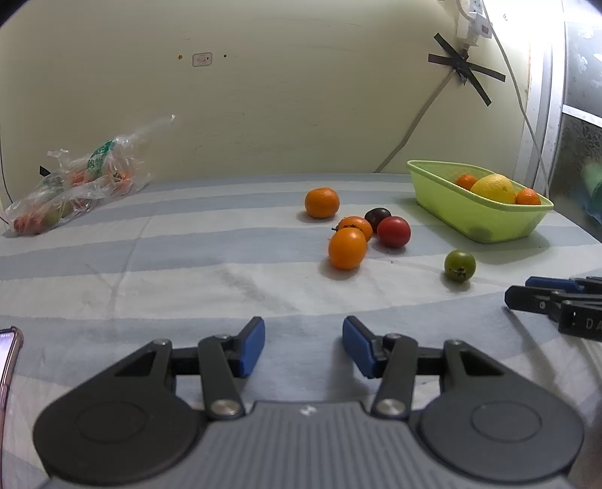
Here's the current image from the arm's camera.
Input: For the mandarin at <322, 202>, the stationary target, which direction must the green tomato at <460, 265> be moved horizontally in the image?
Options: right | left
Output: left
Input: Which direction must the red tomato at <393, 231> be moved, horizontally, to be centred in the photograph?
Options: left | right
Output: left
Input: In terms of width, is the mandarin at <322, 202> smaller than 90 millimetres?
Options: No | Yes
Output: Yes
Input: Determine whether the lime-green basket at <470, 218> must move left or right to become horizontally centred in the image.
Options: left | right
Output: left
